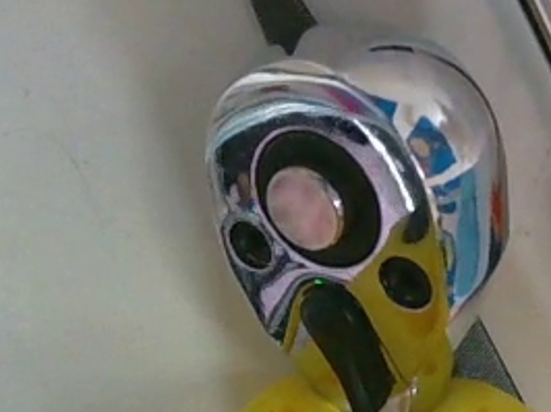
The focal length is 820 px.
the chrome wrench @ x=353, y=183 distance to camera: 7.4 cm
camera-to-spot at x=268, y=121 distance: 7.6 cm
range to the spot at x=475, y=34: 8.4 cm
the spot at x=262, y=404 to the chrome wrench @ x=353, y=183 straight line: 2.7 cm
the spot at x=262, y=404 camera depth: 8.7 cm
